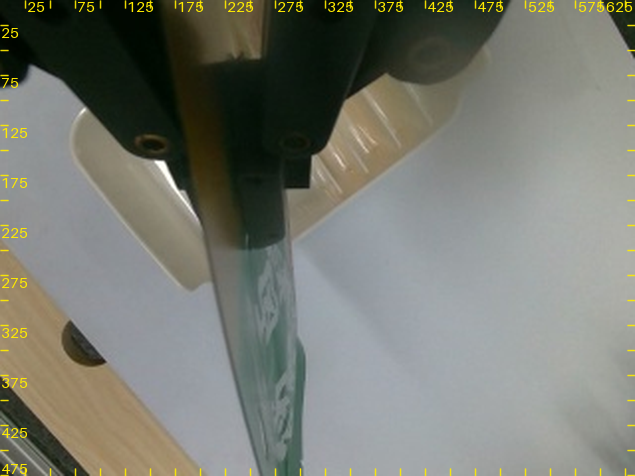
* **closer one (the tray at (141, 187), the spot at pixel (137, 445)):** tray at (141, 187)
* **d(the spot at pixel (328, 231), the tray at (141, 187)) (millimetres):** 149
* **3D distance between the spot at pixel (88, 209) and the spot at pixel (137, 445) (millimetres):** 221
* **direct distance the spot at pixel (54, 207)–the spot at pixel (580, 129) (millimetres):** 437
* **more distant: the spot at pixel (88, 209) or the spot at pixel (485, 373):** spot at pixel (485, 373)
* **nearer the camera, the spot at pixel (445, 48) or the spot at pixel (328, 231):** spot at pixel (445, 48)
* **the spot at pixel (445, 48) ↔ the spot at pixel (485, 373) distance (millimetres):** 385
